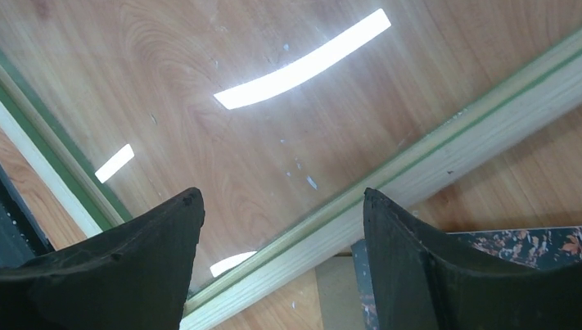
Question: please estimate depth for the frame rail at (481, 120)
Measure in centimeters. Return JSON.
Answer: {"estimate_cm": 13.5}

Question: Camera-to-backing board at (334, 276) range? Measure in centimeters. Return JSON.
Answer: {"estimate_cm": 19.5}

Question: How far does the camera sit from pixel (49, 126)? Measure in centimeters. Return JSON.
Answer: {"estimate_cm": 23.7}

Question: Estimate the distance from the camera to pixel (525, 72). Measure in centimeters. Return JSON.
Answer: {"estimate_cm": 14.3}

